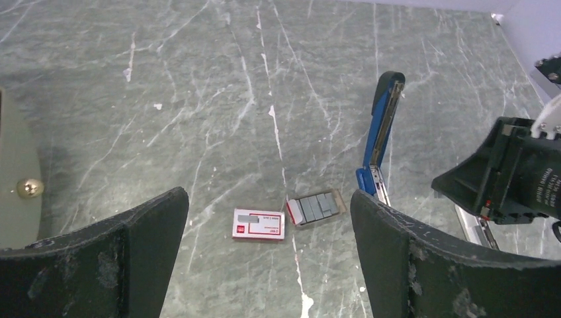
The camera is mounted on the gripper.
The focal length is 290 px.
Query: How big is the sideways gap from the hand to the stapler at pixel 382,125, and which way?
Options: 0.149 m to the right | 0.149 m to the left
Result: 0.149 m to the right
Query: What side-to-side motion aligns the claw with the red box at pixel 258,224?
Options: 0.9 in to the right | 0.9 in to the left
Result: 0.9 in to the left
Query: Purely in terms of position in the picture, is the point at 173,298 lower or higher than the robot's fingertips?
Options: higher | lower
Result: lower
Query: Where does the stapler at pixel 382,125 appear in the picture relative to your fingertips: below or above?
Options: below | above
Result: above
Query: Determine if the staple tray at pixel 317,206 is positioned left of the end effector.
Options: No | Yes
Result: No
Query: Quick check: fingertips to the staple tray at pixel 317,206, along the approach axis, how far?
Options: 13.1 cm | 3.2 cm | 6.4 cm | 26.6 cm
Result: 13.1 cm
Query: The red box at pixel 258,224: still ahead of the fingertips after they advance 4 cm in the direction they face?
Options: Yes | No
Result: Yes
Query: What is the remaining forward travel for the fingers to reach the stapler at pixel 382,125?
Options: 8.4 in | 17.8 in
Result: 8.4 in
